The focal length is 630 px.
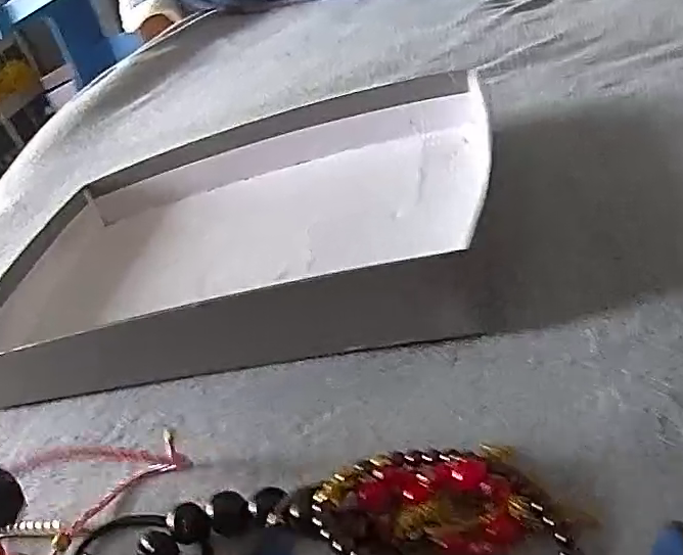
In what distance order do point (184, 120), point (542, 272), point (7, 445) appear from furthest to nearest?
point (184, 120), point (7, 445), point (542, 272)

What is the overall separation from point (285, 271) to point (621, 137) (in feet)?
0.618

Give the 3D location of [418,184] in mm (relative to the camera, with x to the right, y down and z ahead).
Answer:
(38, -48, 320)

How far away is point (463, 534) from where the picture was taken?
0.495 ft

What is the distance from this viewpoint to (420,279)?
0.206 meters

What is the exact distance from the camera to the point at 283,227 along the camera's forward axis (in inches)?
13.26

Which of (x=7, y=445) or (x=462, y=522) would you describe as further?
(x=7, y=445)

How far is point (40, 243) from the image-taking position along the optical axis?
0.398 meters

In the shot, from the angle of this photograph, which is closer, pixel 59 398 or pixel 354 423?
pixel 354 423

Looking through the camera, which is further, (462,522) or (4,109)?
(4,109)

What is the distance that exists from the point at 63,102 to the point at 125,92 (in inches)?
55.14

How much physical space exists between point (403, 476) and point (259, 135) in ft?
0.913

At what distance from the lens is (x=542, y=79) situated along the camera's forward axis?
0.413 m

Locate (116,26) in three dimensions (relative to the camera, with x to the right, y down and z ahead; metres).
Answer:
(-0.811, -0.888, 1.984)

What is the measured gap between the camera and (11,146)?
2.074 meters

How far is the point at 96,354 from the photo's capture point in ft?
0.841

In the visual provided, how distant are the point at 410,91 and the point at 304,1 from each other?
0.738 m

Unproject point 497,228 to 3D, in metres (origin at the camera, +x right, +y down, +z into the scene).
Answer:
(0.068, -0.022, 0.272)

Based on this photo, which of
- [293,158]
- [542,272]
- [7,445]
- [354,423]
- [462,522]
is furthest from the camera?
[293,158]

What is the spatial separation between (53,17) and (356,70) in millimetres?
1670

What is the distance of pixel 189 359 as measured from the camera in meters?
0.249

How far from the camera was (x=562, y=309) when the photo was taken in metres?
0.217

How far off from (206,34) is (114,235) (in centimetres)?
64.9
